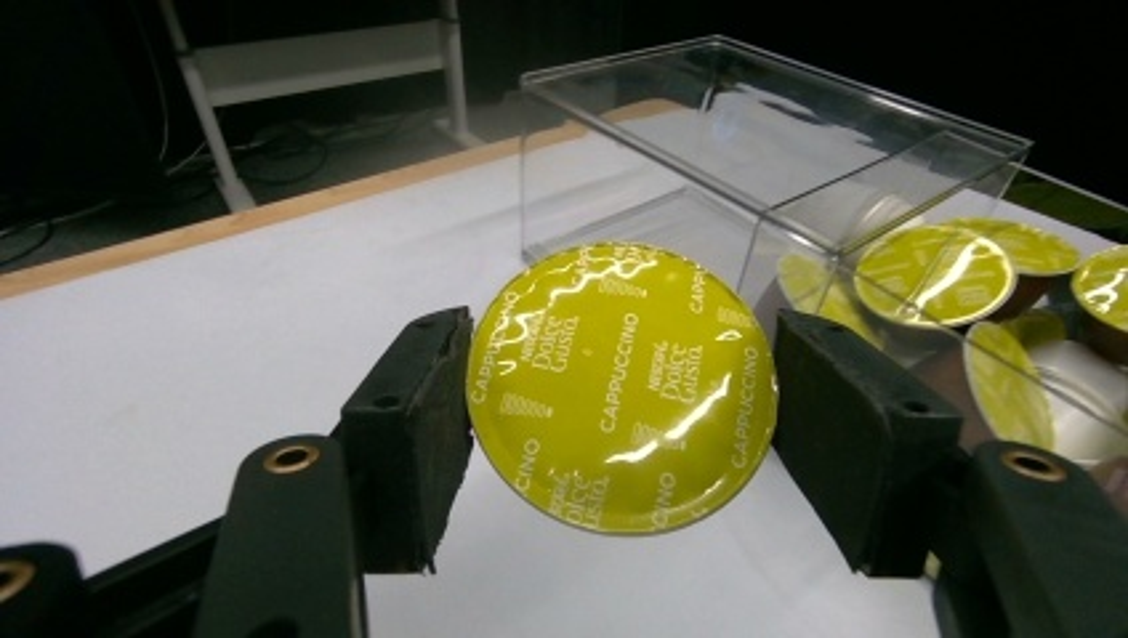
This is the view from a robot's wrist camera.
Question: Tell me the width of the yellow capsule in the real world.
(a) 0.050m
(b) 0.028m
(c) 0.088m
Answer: (a)

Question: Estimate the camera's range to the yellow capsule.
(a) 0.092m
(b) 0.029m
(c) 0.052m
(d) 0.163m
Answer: (a)

